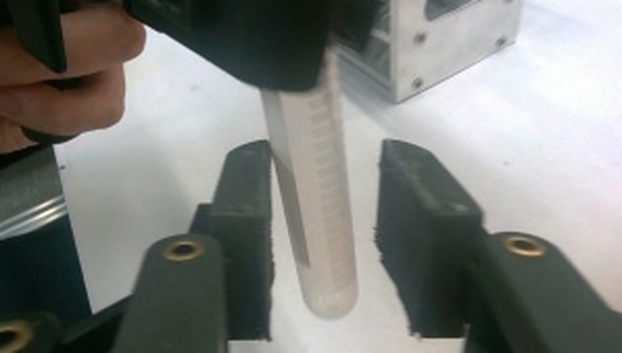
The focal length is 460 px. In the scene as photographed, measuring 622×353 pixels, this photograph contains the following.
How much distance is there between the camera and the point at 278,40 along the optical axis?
0.234 ft

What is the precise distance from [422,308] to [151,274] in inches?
1.88

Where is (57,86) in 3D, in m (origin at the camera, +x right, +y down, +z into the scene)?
(-0.086, -0.030, 0.151)

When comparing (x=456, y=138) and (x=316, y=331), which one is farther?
(x=456, y=138)

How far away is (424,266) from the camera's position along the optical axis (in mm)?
80

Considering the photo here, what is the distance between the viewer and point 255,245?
7.6 centimetres

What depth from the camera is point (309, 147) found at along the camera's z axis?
0.099 meters

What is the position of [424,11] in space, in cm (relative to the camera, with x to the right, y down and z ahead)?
(6.3, -9.1, 25.4)

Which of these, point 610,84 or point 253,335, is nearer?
point 253,335

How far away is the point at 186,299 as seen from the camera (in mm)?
60

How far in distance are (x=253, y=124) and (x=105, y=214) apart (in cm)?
10.3

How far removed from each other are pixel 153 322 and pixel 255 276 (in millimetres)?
24

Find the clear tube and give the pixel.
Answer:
[318, 216]

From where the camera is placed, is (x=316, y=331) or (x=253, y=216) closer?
(x=253, y=216)

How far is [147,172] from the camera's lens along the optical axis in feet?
0.890

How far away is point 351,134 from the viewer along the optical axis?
0.881ft

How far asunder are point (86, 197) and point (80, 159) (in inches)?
1.51

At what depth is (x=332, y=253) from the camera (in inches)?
4.44
